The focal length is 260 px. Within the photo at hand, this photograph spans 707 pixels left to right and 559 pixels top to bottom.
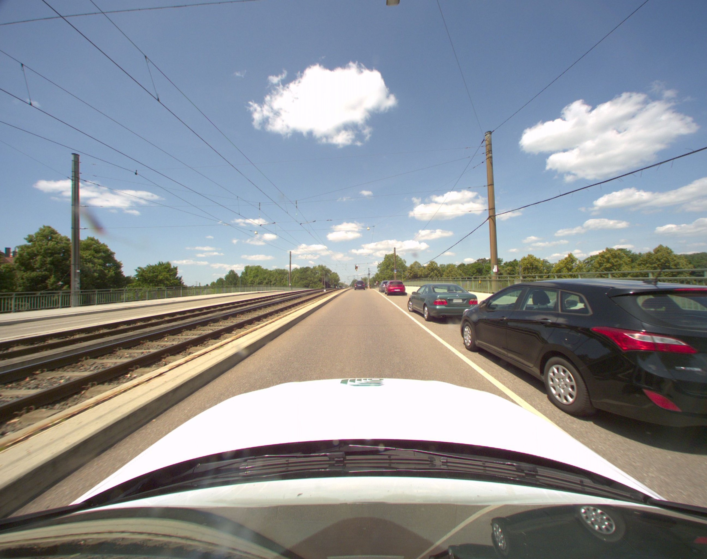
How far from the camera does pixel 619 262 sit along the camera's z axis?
6855cm

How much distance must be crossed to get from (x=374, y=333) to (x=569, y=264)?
92.3 metres

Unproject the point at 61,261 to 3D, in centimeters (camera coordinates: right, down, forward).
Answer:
(-4469, -243, 3979)

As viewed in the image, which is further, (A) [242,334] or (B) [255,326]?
(B) [255,326]

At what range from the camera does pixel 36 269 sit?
36.9m

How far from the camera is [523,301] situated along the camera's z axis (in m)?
4.05

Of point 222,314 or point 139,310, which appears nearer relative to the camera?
point 222,314

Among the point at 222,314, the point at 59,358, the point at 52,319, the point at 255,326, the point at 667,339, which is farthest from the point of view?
the point at 52,319

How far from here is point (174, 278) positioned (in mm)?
59272

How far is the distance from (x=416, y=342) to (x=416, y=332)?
122 cm

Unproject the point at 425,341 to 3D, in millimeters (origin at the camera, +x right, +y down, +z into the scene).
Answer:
(1662, 1553, 6577)

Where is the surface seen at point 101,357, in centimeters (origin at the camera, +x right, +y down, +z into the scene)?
(-501, 153, 516)

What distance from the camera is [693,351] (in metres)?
2.22

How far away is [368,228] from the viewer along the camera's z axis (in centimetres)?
3208

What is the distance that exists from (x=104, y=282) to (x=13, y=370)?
2496 inches

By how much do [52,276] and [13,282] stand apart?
6727mm

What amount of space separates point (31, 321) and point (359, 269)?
6634 cm

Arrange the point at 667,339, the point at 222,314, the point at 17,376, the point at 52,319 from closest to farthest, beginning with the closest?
the point at 667,339
the point at 17,376
the point at 222,314
the point at 52,319

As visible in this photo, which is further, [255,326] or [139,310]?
[139,310]

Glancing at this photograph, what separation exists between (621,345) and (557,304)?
825mm

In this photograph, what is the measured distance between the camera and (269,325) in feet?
25.5

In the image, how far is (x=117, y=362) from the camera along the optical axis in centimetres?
477

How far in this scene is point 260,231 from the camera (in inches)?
1289
